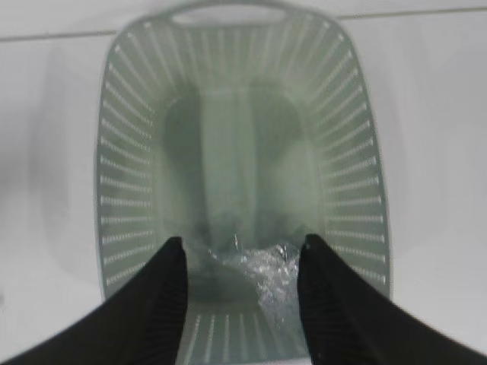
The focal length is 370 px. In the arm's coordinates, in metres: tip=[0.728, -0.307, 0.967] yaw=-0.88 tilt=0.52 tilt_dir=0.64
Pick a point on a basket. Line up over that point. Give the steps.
Basket: at (122, 175)
Going straight down, the gripper lands at: (231, 220)
Offset right in the image ≈ -0.070 m
Offset up in the image ≈ 0.032 m
Image right, in the arm's axes = (cos(yaw), sin(yaw)) = (cos(-0.88), sin(-0.88)) = (0.637, -0.771)
Image up, in the arm's axes = (-sin(yaw), cos(yaw)) = (0.771, 0.637)
Move = offset right * image right + offset up * image up = -0.070 * (0.637, -0.771) + 0.032 * (0.771, 0.637) = (-0.020, 0.074) m
Target = tip + move = (0.728, -0.307) + (-0.020, 0.074) = (0.708, -0.233) m
Distance to move = sqrt((-0.020)^2 + 0.074^2) = 0.077 m
Lined up already (within 0.02 m)? 0.077 >= 0.02, so no
